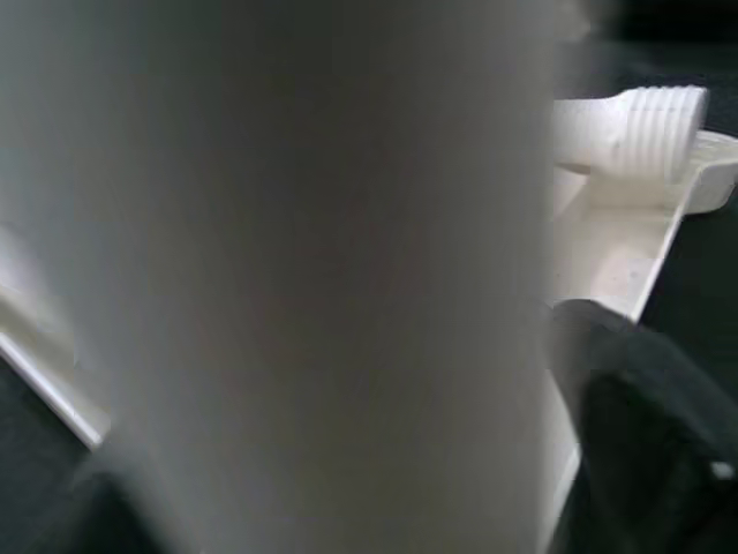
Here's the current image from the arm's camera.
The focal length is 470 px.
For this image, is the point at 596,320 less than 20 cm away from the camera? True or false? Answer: true
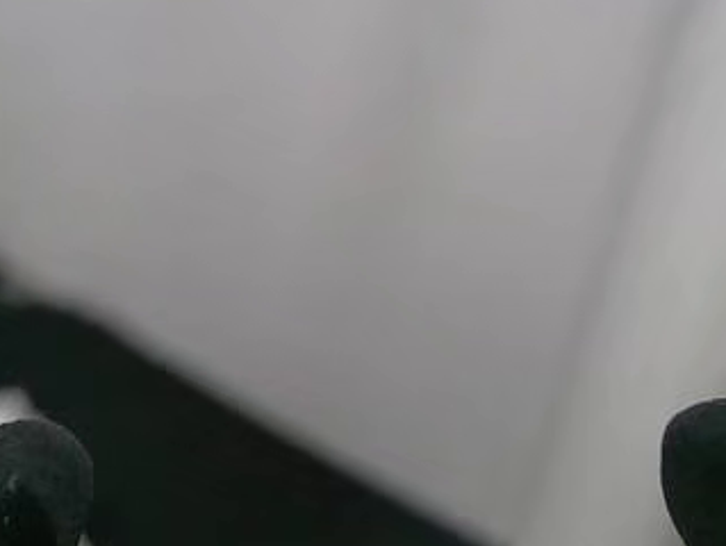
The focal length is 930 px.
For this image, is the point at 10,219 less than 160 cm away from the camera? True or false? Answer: true
